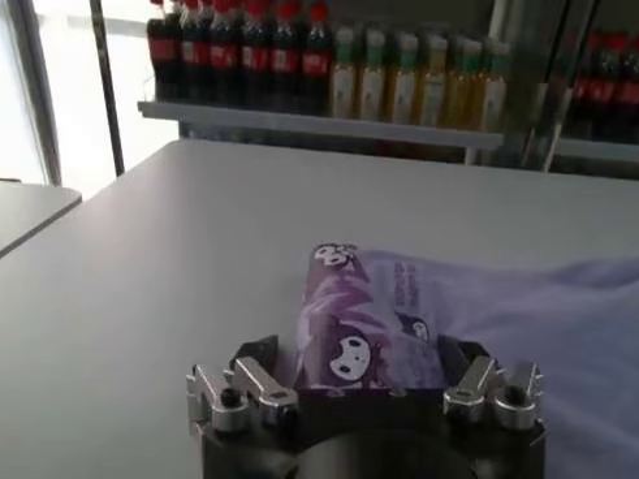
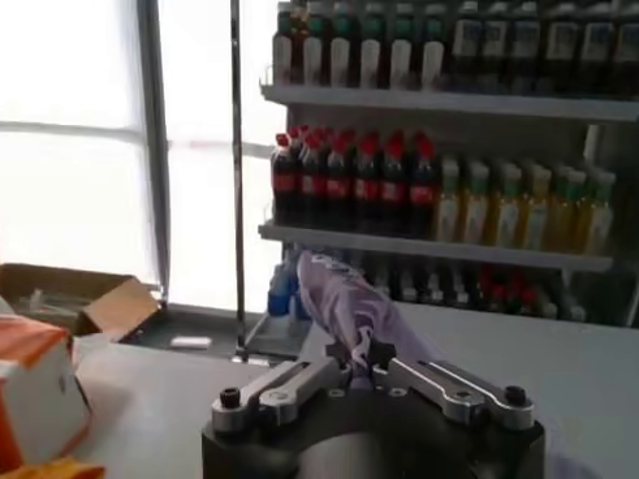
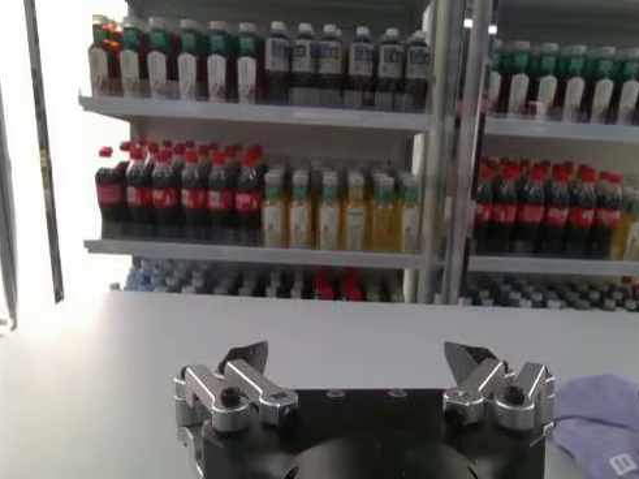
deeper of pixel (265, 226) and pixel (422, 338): pixel (265, 226)
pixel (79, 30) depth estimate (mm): 1624
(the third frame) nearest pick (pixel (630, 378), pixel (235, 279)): pixel (630, 378)
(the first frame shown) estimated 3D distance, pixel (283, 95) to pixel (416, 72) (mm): 325
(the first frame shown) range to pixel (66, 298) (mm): 260
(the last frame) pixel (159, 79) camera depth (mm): 1086
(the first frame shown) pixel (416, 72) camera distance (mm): 1015
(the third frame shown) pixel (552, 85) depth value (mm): 1082
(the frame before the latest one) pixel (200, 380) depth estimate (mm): 412
